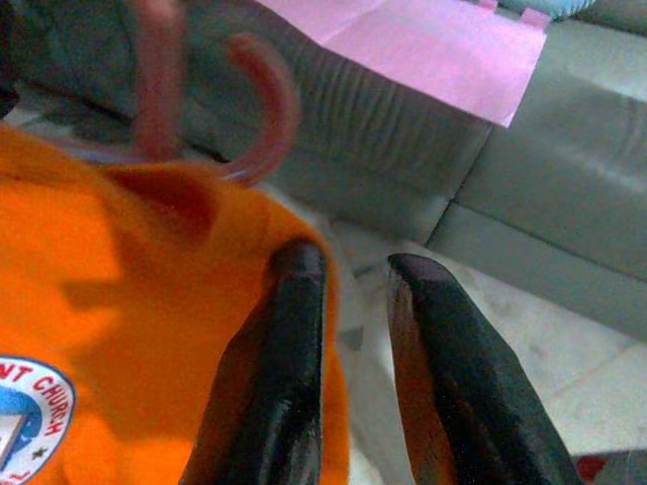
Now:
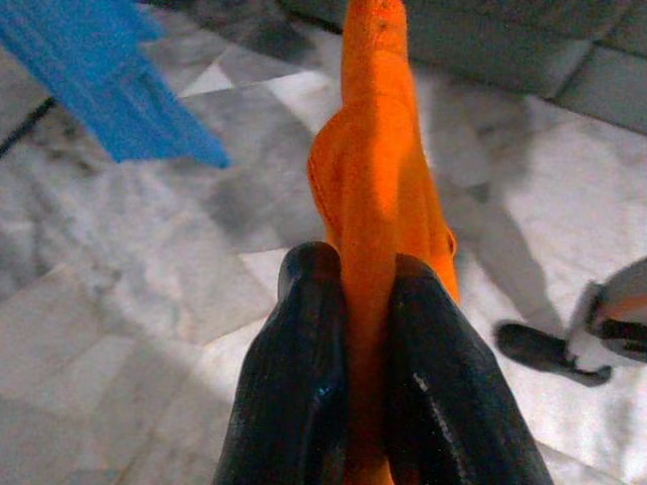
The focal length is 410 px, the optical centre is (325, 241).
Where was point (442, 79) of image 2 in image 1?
[322, 217]
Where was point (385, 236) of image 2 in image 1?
moved
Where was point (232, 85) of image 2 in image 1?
hidden
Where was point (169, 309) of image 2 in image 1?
out of view
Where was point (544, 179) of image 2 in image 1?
hidden
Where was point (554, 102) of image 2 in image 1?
[428, 248]
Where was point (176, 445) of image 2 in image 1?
out of view
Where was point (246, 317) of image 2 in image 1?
out of view
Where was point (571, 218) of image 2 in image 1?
hidden
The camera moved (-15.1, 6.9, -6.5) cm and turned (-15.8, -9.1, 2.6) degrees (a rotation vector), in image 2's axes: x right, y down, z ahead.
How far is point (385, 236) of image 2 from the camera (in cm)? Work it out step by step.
In image 1: it moved, so can't triangulate
Estimated depth ≈ 7.5 cm
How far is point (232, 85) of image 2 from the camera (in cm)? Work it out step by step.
In image 1: hidden, so can't triangulate
Estimated depth ≈ 103.5 cm
